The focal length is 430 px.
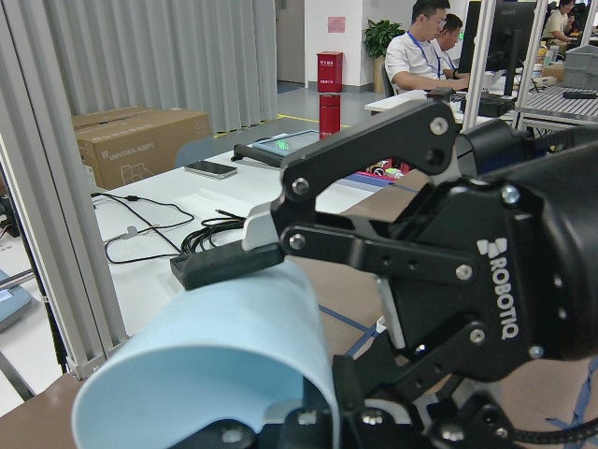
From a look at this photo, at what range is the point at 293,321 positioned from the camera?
0.15 meters

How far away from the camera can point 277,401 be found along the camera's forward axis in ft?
0.59

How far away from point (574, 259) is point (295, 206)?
8.9 centimetres

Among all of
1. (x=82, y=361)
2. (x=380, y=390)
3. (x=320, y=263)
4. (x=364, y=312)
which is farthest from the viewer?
(x=320, y=263)

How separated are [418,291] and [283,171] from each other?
64 millimetres

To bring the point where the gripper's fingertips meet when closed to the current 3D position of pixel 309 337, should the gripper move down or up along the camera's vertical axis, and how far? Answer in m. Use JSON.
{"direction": "up", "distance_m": 0.021}

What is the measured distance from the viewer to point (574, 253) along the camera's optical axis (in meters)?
0.13

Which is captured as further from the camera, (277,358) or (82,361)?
(82,361)

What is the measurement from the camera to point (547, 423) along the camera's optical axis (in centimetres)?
44.4

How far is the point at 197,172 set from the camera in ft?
4.35

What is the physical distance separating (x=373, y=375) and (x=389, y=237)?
0.06 m

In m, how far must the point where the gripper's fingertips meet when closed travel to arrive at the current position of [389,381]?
0.02

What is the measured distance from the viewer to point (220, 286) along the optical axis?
0.15 meters

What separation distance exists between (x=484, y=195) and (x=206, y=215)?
96.0cm

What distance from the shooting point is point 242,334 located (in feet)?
0.41

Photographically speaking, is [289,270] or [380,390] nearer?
[380,390]

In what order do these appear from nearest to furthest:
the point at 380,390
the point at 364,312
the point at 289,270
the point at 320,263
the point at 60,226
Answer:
the point at 380,390 → the point at 289,270 → the point at 60,226 → the point at 364,312 → the point at 320,263

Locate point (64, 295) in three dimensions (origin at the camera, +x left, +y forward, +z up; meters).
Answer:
(0.242, 0.444, -0.070)

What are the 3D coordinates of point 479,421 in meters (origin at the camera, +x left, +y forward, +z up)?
(-0.070, 0.171, -0.077)

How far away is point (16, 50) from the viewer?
354mm

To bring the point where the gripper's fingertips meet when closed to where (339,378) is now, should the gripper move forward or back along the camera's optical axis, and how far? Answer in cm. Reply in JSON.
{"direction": "back", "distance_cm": 2.1}

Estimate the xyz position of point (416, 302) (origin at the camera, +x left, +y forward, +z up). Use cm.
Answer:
(-4.2, 15.7, -2.8)

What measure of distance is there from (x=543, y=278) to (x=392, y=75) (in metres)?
2.41

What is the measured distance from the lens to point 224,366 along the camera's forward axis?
18.0 cm

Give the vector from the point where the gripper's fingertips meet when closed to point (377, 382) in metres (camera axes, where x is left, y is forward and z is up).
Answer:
(-0.017, 0.005, -0.002)

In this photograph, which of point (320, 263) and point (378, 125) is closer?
point (378, 125)
